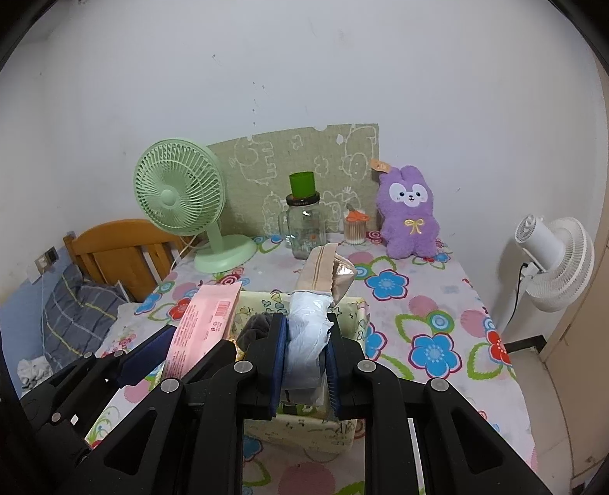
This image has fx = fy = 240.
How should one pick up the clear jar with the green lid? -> Firmly and upright, around its body
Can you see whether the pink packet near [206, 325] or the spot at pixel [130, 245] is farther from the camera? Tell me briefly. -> My answer is the spot at pixel [130, 245].
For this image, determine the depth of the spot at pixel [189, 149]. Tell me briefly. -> Estimated at 37.8 cm.
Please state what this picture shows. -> The picture shows a black gripper holding a packet above a basket on a table covered with a floral cloth, with fans and other household items nearby.
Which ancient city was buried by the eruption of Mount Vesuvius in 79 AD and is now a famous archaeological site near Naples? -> The city was Pompeii.
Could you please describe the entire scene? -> A table with a colourful floral cloth stands against a pale wall, bearing a green fan, a clear jar with a green lid, a purple plush toy and a patterned basket of items. In the foreground, a black gripper holds a packet over the basket. A wooden bed frame with a dark checked fabric is visible on the left, and a white fan is on the right.
